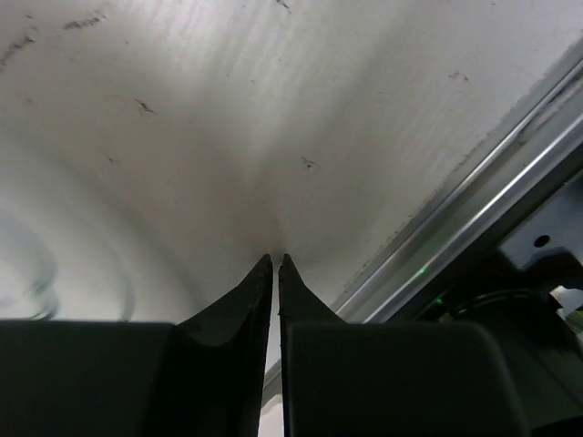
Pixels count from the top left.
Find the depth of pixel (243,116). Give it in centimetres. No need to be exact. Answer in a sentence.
That's 11cm.
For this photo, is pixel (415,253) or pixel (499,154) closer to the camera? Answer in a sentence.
Pixel (499,154) is the nearer one.
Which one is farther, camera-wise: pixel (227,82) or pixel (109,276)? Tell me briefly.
Pixel (109,276).
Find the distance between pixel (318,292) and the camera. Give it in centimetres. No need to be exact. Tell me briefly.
Approximately 16cm.
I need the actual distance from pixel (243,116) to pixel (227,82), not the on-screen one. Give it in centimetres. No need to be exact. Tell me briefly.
About 1cm.
